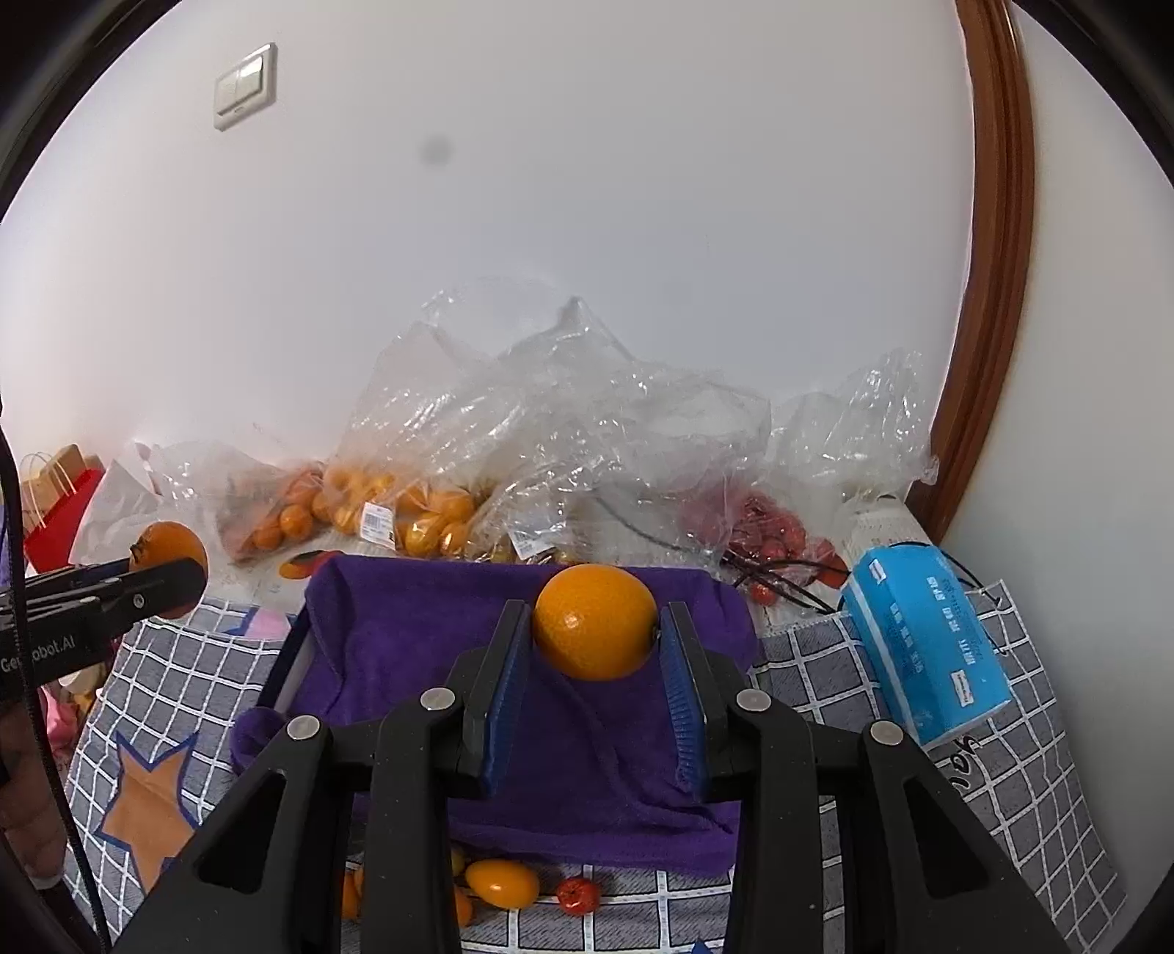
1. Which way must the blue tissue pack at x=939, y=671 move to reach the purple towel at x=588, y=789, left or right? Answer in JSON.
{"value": "left"}
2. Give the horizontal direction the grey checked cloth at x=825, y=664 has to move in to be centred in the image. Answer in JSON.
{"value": "left"}
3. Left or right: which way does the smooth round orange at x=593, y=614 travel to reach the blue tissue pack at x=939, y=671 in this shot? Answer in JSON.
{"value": "right"}
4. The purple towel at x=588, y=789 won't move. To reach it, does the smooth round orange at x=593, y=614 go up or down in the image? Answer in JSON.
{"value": "down"}
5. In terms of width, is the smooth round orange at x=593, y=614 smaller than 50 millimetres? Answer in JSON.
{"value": true}
